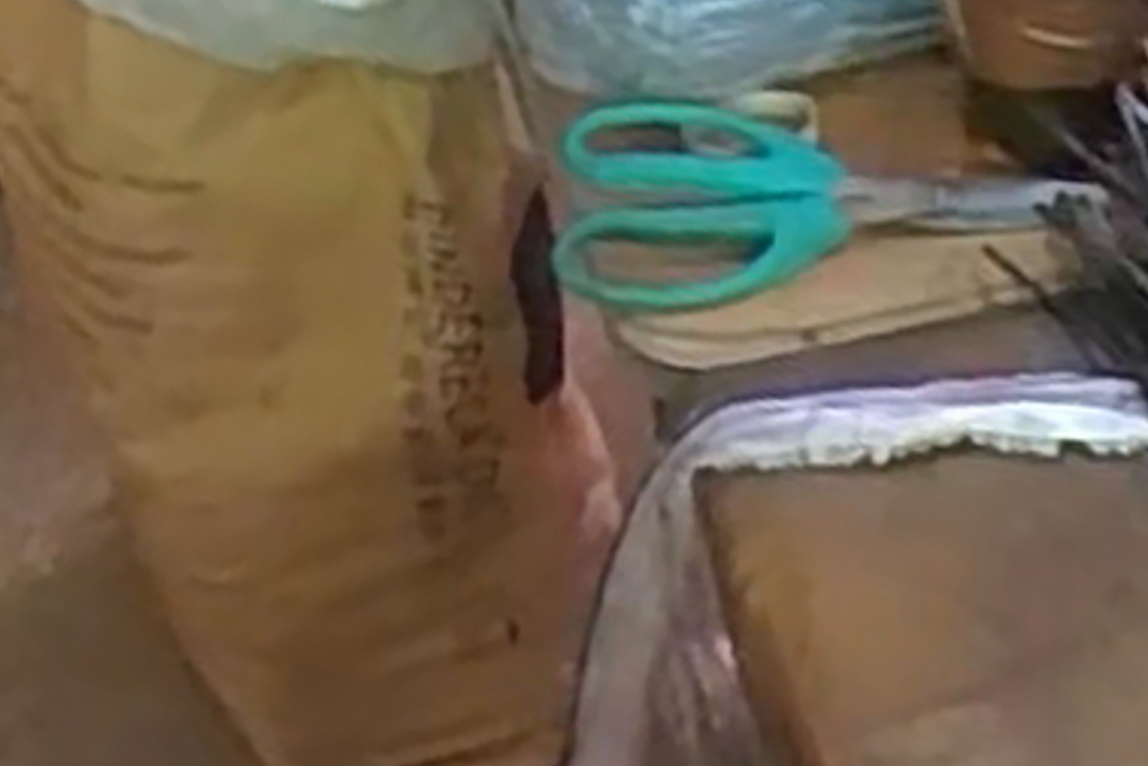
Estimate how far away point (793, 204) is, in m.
0.73
